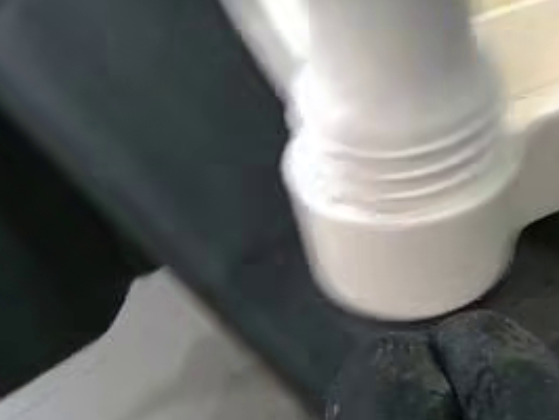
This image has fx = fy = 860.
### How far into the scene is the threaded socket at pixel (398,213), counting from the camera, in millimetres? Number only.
200

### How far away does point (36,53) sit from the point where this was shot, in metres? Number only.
0.344

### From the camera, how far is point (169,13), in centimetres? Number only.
34.4

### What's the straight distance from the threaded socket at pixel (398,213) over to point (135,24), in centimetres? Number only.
18.1

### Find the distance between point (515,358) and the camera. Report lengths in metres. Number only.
0.077

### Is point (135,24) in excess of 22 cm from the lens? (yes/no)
Yes.

